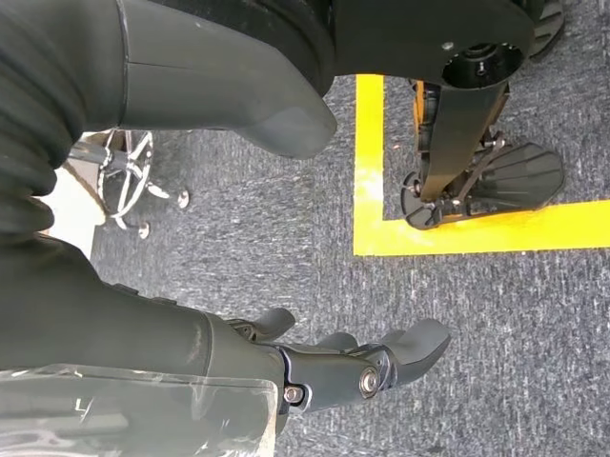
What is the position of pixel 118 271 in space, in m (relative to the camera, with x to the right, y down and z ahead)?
(-0.543, 0.128, 1.242)

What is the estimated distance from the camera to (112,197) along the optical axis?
1209 millimetres

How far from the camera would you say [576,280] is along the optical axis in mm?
473

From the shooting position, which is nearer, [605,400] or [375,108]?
[605,400]

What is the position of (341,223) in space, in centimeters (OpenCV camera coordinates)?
(6.6, -0.9, 72.4)

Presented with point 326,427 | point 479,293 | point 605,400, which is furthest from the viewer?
point 326,427

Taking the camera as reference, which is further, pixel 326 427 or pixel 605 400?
pixel 326 427

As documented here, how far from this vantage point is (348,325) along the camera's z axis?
68.6cm

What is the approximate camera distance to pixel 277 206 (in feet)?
2.741

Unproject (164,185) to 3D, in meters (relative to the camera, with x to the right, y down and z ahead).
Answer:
(-0.372, -0.116, 1.129)

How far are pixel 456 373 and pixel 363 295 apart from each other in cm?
18.9

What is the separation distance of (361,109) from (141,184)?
63.2 cm

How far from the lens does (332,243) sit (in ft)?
2.401

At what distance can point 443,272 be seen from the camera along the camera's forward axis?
0.587 m

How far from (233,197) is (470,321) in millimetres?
575

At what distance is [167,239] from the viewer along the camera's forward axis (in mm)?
1087

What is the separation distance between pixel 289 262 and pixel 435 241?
0.980ft

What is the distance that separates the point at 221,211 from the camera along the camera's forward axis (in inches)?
37.54

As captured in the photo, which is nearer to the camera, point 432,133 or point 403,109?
point 432,133

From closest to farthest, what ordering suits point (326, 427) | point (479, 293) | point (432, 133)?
point (432, 133) < point (479, 293) < point (326, 427)

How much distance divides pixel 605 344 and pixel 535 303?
0.087 meters

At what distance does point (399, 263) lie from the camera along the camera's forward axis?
637 mm

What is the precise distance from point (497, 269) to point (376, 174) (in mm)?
253
